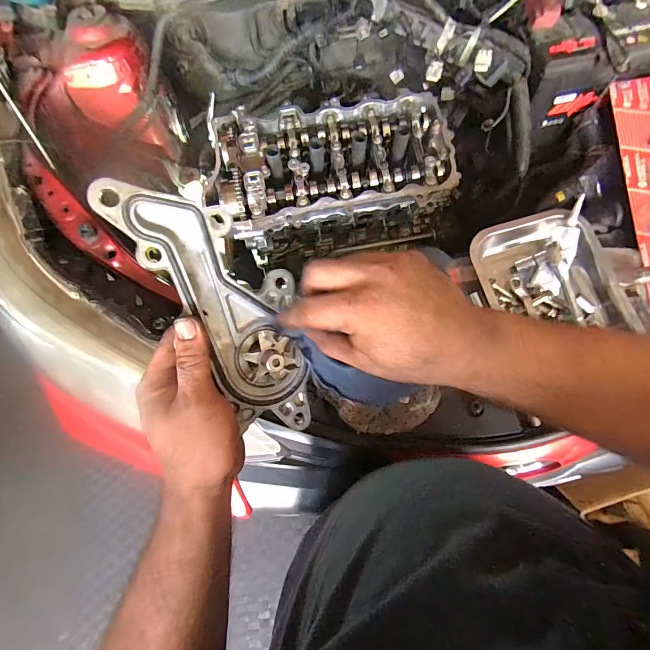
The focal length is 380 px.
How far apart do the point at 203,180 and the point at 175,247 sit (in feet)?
2.452

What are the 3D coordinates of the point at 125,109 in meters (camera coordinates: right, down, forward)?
(-0.411, -0.442, 0.789)

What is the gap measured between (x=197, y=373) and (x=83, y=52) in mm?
775

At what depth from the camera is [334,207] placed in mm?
726

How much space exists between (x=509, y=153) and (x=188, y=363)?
79.9 centimetres

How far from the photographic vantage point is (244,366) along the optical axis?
0.978 feet

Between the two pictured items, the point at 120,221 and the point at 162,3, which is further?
the point at 162,3

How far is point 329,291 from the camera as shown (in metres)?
0.237

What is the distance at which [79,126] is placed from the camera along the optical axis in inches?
30.30

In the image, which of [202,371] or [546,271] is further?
[546,271]

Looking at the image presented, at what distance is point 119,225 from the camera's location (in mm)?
249

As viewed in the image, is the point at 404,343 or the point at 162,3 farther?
the point at 162,3

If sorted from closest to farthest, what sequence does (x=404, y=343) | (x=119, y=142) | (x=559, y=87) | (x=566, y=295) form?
(x=404, y=343), (x=566, y=295), (x=559, y=87), (x=119, y=142)

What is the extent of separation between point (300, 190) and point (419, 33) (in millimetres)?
370

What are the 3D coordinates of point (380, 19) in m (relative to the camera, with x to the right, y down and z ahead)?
(0.101, -0.559, 0.702)

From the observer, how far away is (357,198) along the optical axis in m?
0.712

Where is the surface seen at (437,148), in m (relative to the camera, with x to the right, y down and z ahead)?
(0.217, -0.340, 0.741)

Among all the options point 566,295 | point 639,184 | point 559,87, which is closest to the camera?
point 566,295

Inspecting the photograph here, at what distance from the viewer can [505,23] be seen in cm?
71.7

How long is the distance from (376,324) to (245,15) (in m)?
0.975

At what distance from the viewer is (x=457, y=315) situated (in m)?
0.236

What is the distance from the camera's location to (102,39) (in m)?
0.715

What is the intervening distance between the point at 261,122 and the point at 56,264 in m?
0.453
